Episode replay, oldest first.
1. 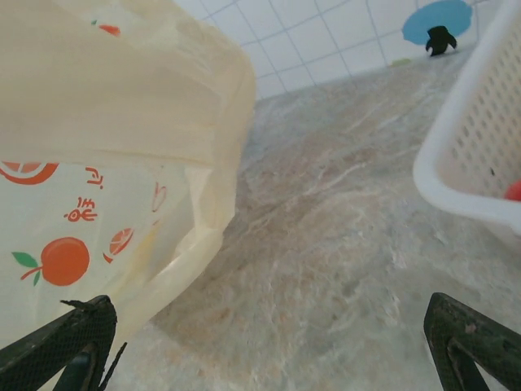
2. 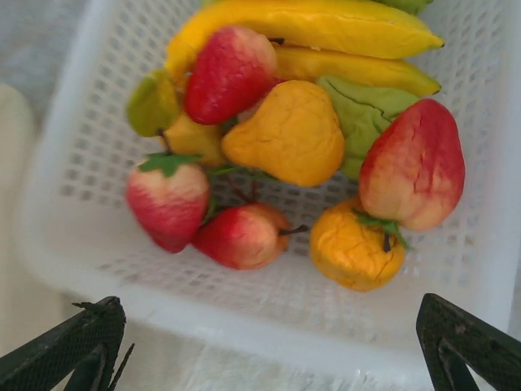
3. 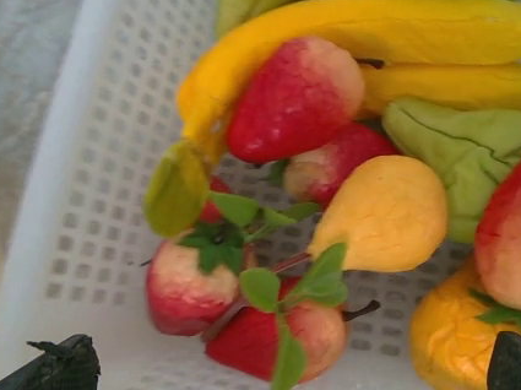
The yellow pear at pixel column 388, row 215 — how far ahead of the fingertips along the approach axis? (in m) 0.106
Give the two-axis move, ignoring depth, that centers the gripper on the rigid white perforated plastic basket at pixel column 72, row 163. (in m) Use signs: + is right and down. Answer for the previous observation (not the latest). (-0.125, -0.004)
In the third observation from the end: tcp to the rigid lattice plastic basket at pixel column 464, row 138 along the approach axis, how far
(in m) 0.142
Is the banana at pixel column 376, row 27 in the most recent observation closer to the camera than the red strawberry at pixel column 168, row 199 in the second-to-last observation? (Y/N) N
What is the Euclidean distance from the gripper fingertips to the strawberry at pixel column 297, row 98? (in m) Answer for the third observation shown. 0.144
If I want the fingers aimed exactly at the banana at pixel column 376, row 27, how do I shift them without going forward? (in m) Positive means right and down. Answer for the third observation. (+0.043, -0.039)
